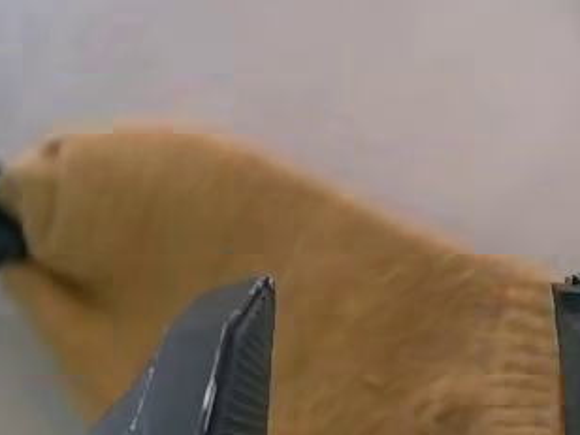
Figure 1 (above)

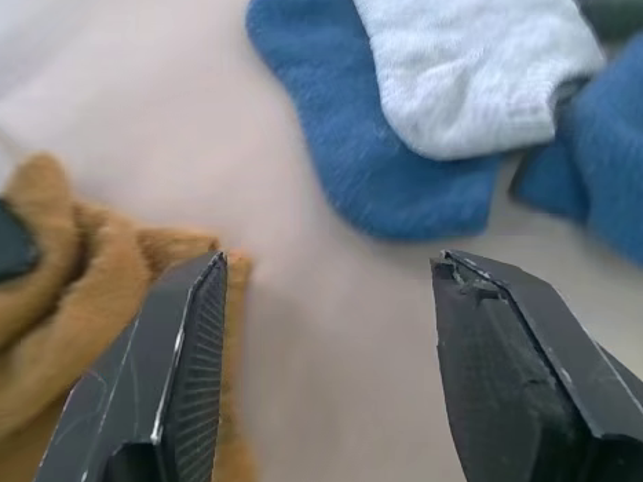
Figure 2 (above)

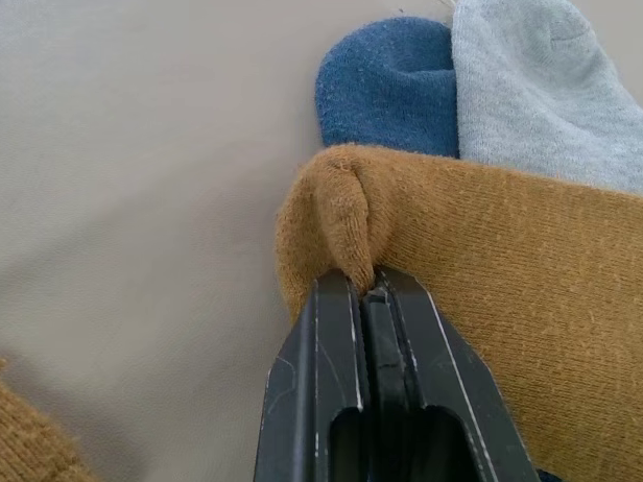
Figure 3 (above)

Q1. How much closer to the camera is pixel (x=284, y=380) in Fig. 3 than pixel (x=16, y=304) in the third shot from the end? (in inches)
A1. 5.0 inches.

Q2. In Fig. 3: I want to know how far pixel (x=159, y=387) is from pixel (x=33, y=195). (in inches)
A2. 2.5 inches.

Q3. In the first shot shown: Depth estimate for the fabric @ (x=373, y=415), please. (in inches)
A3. 5.4 inches.

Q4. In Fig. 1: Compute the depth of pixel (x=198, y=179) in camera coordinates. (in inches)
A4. 7.0 inches.

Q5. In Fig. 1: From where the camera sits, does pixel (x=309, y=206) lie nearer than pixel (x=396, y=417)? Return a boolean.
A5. False

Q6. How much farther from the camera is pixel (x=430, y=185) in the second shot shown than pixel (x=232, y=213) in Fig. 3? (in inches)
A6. 2.0 inches.

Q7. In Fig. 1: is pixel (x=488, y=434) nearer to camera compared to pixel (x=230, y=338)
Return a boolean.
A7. False

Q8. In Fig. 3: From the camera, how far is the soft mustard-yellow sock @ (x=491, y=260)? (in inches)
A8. 3.9 inches.

